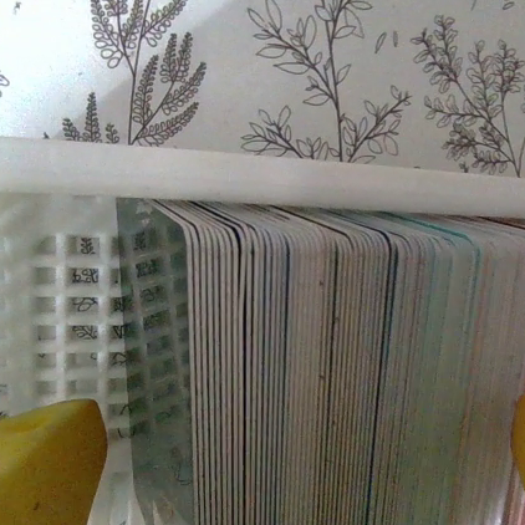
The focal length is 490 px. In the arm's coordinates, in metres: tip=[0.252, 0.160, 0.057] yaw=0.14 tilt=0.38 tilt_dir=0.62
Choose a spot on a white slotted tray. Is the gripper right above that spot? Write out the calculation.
White slotted tray: at (276, 167)
Spot straight below the gripper: (309, 421)
Offset right in the image: about -0.003 m
Offset up in the image: about 0.049 m
Image right, in the arm's axes = (cos(yaw), sin(yaw)) = (cos(0.14), sin(0.14)) = (0.990, 0.140)
Image up, in the arm's axes = (-sin(yaw), cos(yaw)) = (-0.140, 0.990)
Move = offset right * image right + offset up * image up = -0.003 * (0.990, 0.140) + 0.049 * (-0.140, 0.990) = (-0.010, 0.048) m
Goal = tip + move = (0.252, 0.160) + (-0.010, 0.048) = (0.242, 0.208) m
Distance to move = sqrt((-0.010)^2 + 0.048^2) = 0.049 m
Lined up (within 0.02 m)? 0.049 >= 0.02, so no
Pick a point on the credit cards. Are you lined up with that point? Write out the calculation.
Credit cards: at (399, 373)
Spot straight below the gripper: (309, 421)
Offset right in the image: about 0.013 m
Offset up in the image: about 0.014 m
Image right, in the arm's axes = (cos(yaw), sin(yaw)) = (cos(0.14), sin(0.14)) = (0.990, 0.140)
Image up, in the arm's axes = (-sin(yaw), cos(yaw)) = (-0.140, 0.990)
Move = offset right * image right + offset up * image up = 0.013 * (0.990, 0.140) + 0.014 * (-0.140, 0.990) = (0.011, 0.016) m
Goal = tip + move = (0.252, 0.160) + (0.011, 0.016) = (0.263, 0.176) m
Distance to move = sqrt(0.011^2 + 0.016^2) = 0.019 m
Lined up (within 0.02 m)? 0.019 < 0.02, so yes
